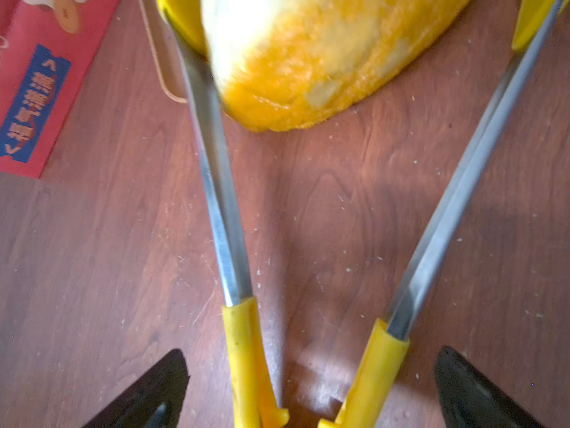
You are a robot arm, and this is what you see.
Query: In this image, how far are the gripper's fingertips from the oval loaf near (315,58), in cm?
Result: Approx. 11.3 cm.
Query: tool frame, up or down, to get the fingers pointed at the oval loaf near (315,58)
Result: Up.
